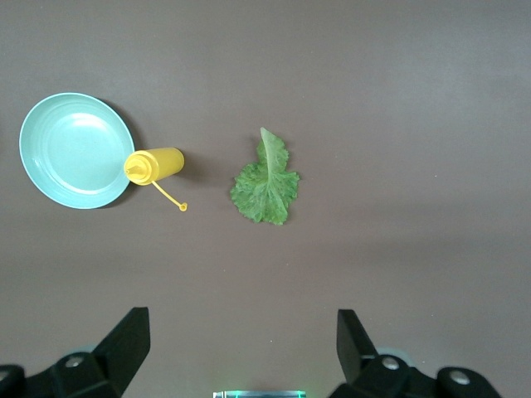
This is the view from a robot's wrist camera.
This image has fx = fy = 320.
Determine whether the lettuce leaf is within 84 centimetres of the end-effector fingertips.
Yes
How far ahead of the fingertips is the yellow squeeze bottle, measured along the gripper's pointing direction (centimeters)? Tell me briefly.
Close to 28 centimetres.
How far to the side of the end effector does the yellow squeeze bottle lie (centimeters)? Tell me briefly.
15 centimetres left, approximately.
